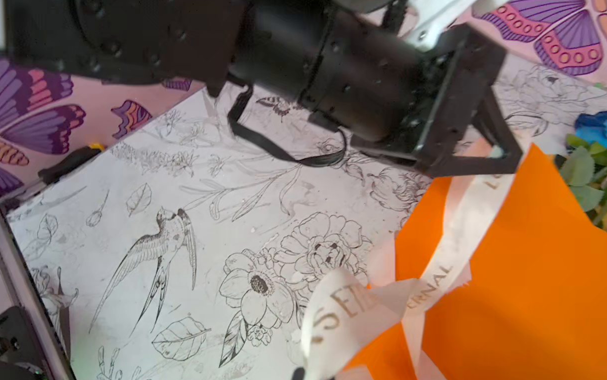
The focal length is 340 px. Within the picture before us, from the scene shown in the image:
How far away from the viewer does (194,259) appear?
1.296 ft

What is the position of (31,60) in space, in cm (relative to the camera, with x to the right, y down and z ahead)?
(-9.2, -4.1, 11.6)

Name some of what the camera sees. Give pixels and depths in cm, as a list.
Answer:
- ribbon (436, 276): 26.0 cm

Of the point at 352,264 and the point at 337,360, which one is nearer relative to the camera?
the point at 337,360

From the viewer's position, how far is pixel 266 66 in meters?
0.17

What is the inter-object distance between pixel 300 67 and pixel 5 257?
46.7 centimetres

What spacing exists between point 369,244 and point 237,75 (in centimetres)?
25.4

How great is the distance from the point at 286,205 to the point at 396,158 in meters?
0.23

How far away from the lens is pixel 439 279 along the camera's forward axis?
0.854 ft

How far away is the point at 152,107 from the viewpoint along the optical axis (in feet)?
2.00

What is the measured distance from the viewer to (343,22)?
6.69 inches

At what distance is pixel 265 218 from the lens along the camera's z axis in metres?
0.41

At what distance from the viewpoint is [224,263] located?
38.7 centimetres

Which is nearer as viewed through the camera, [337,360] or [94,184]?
[337,360]

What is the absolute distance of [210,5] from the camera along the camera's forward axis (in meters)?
0.13

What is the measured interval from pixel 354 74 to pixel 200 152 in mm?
363

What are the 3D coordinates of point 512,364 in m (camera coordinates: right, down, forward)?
(0.177, 0.138, 0.280)
